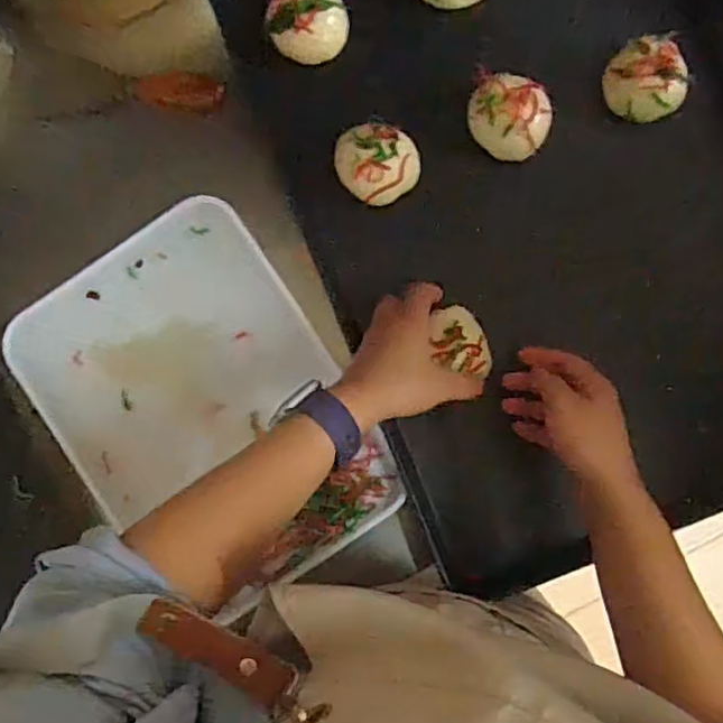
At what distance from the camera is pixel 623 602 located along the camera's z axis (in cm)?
42.6

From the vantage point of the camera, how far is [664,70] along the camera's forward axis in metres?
0.570

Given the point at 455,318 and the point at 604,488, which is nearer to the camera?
the point at 604,488

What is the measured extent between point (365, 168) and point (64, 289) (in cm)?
28.2

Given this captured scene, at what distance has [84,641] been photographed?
28.3cm

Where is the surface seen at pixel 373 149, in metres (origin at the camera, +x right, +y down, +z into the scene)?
(0.010, -0.176, 0.575)

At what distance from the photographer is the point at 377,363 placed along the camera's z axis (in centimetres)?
49.9

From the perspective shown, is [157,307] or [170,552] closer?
[170,552]

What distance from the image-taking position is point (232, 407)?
599mm

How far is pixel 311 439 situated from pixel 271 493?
45 mm

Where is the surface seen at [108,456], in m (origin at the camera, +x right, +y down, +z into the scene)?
(-0.225, 0.085, 0.604)

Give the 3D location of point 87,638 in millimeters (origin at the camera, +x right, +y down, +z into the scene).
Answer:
(-116, 117, 284)

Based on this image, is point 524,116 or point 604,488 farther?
point 524,116

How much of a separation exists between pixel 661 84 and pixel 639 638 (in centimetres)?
43.4

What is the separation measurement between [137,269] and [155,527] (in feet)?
1.009

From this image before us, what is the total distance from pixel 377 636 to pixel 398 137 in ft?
1.402

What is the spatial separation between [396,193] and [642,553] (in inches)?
13.77

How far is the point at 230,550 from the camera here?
0.366 metres

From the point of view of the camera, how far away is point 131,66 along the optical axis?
2.213ft

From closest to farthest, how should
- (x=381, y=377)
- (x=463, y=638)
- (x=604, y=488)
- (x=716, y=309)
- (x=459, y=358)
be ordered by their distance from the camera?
(x=463, y=638) < (x=604, y=488) < (x=381, y=377) < (x=459, y=358) < (x=716, y=309)

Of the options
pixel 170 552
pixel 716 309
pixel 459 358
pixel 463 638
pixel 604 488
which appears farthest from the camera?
pixel 716 309

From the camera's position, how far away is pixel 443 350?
55.4 cm

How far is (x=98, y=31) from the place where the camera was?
652 mm
